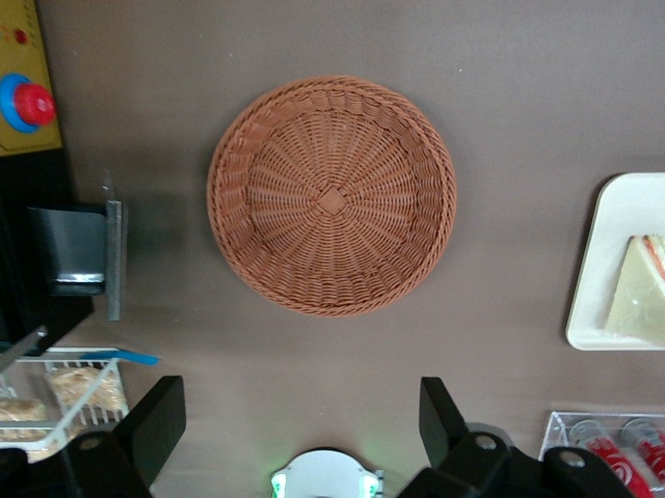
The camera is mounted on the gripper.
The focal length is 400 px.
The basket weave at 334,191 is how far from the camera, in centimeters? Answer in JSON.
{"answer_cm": 51.4}

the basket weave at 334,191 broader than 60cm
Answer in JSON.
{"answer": false}

